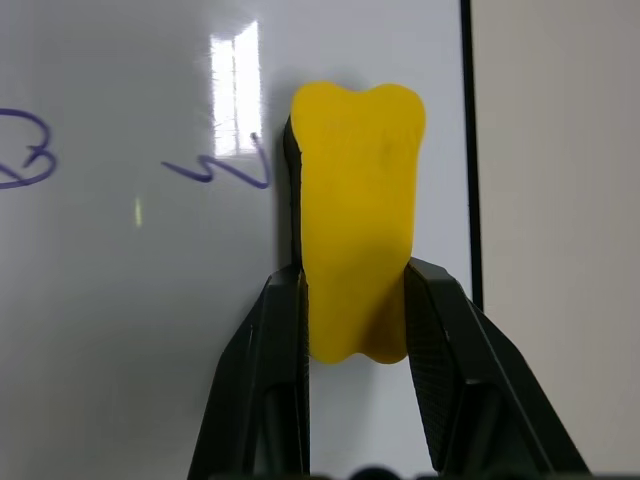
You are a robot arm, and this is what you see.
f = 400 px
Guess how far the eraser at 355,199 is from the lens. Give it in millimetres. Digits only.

92

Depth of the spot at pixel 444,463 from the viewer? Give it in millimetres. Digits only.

70

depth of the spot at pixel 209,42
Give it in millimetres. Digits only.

101

